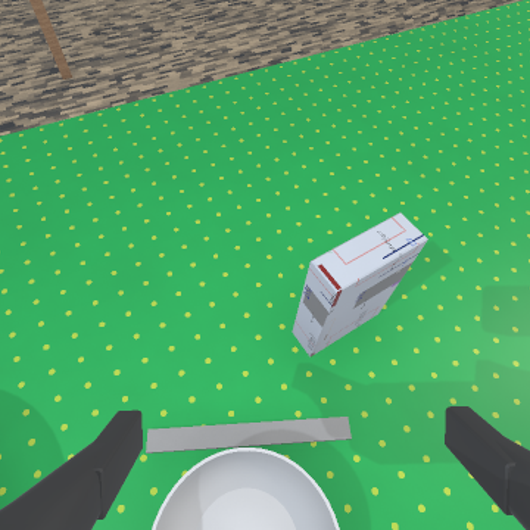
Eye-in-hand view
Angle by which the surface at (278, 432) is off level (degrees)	0°
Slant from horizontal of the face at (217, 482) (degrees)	49°
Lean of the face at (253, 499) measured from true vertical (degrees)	90°
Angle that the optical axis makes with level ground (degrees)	58°
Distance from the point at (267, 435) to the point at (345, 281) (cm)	11 centimeters
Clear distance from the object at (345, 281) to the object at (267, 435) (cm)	4 centimeters
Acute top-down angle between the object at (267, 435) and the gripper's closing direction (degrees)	3°
